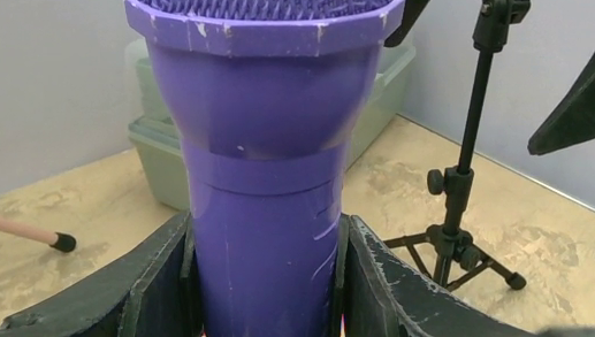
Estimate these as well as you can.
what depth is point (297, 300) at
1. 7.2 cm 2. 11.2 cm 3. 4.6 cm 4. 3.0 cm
2.
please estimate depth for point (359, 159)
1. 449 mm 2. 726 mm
2.
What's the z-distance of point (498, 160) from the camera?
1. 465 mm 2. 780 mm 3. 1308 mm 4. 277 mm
2.
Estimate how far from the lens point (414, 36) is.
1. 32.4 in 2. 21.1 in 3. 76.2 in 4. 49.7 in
1.
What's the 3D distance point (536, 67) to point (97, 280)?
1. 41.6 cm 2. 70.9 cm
2.
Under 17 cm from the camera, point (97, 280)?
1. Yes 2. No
1.
